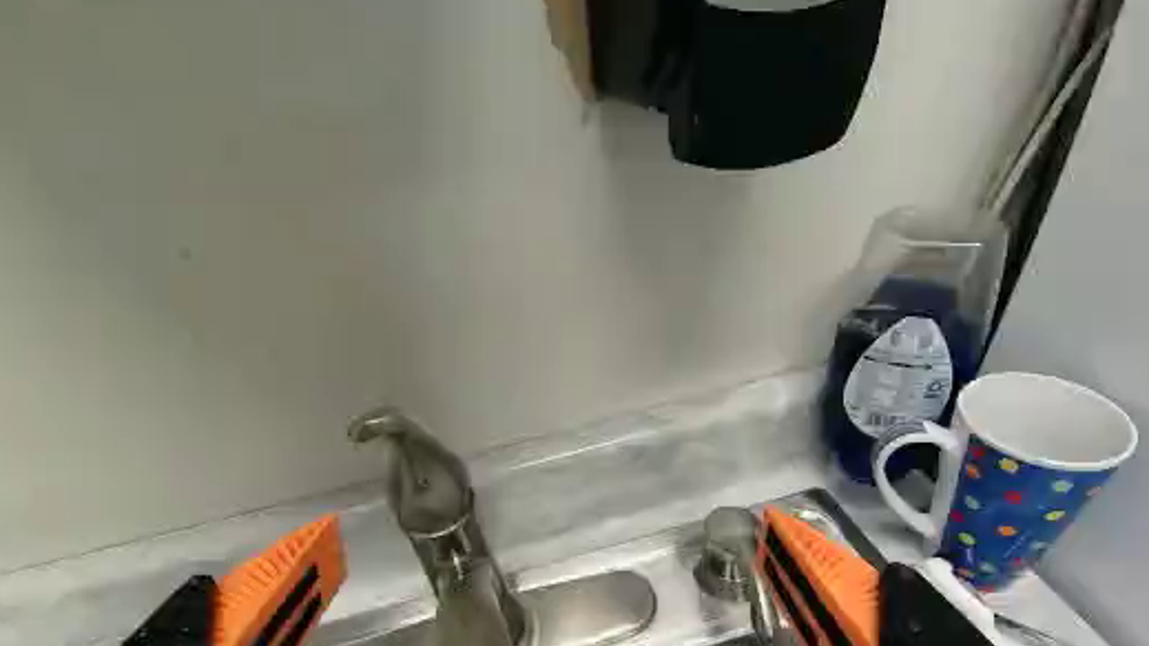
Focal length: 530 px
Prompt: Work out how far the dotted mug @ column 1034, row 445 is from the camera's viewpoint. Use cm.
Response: 31.6 centimeters from the camera.

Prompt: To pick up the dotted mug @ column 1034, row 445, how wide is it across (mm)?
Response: 91 millimeters, roughly.

